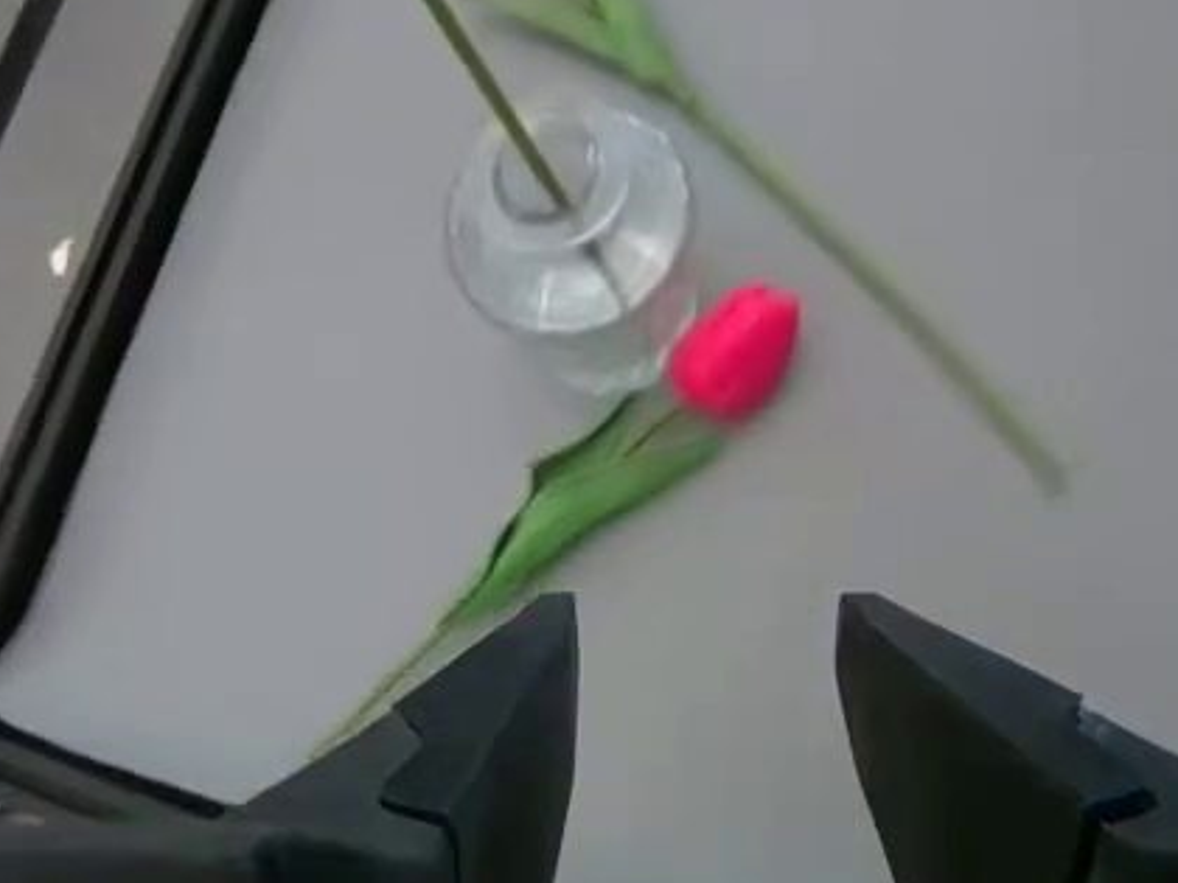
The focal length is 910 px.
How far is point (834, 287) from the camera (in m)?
0.310
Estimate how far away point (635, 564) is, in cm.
29.7
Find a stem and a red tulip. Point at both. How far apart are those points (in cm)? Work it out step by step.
Stem: pixel (887, 292), depth ≈ 30.7 cm
Red tulip: pixel (730, 354), depth ≈ 28.8 cm
Offset in the image plane ≈ 6.0 cm
Depth offset = 30.7 - 28.8 = 1.9 cm
Total distance = √(offset in the image plane² + depth offset²) = √(6.0² + 1.9²) = 6.3 cm
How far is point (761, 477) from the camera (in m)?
0.298
